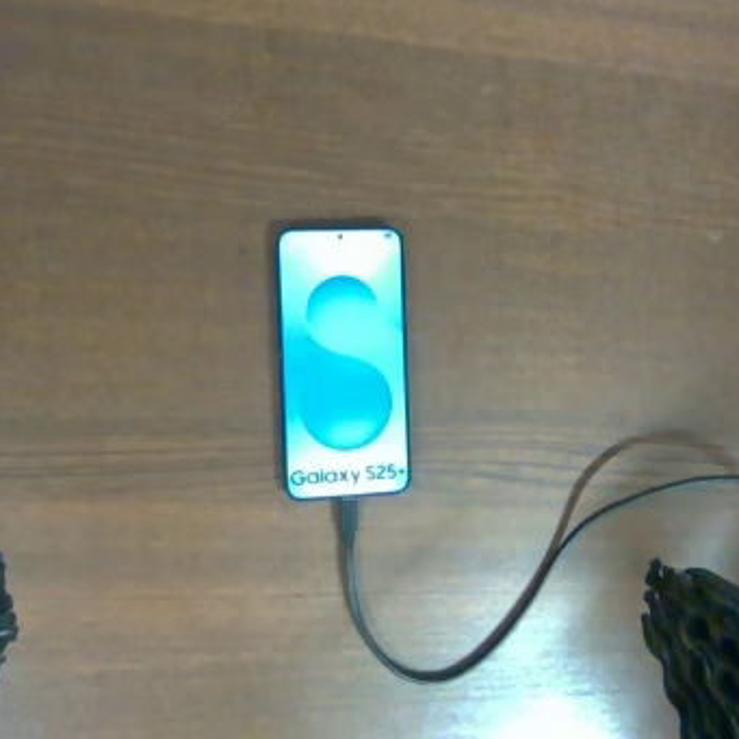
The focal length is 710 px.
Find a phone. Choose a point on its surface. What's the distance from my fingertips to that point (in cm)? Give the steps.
Where the fingertips would meet: at (336, 599), depth ~ 9.5 cm
Phone: at (345, 378), depth ~ 41.6 cm
Ahead = object depth - fingertip depth = 41.6 - 9.5 = 32.1 cm
Right of the fingertips ~ 0.2 cm
Down from the fingertips ~ -1.7 cm
Total distance = sqrt(ahead**2 + right**2 + down**2) = sqrt(32.1**2 + 0.2**2 + (-1.7)**2) = 32.1 cm
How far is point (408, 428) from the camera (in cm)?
42.6
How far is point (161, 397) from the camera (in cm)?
40.4
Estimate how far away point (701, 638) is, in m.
0.083
